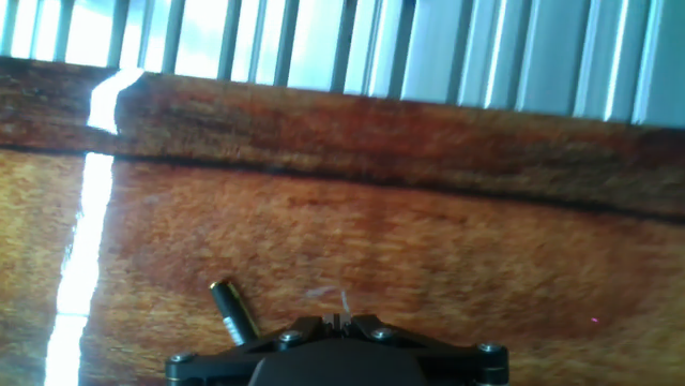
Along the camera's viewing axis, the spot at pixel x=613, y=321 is 32 centimetres out.
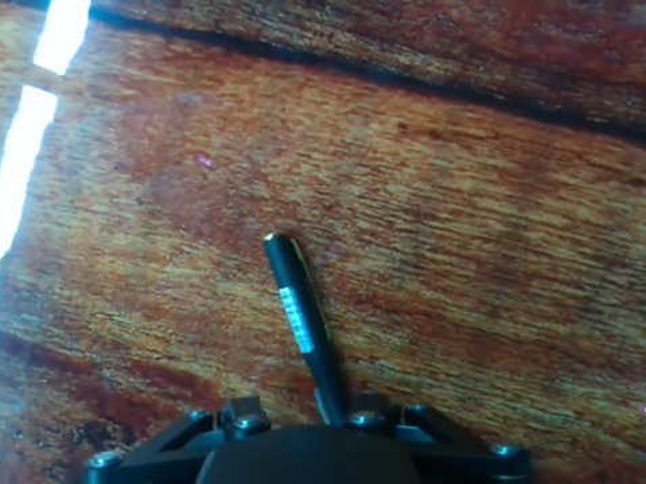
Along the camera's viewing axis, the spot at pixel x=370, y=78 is 27 centimetres out.
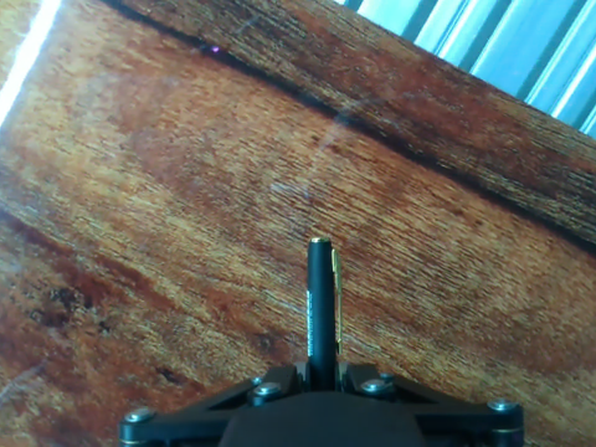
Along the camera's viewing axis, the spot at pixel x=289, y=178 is 36 centimetres out.
